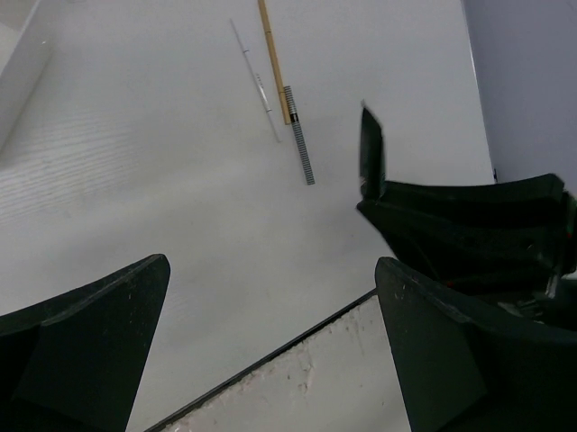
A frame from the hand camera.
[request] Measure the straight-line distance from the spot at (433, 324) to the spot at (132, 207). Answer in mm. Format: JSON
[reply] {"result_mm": 337}
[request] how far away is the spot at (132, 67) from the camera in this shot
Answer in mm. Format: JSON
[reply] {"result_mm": 358}
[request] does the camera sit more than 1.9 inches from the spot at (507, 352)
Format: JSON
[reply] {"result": true}
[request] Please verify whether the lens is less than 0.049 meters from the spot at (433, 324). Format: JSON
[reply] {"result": false}
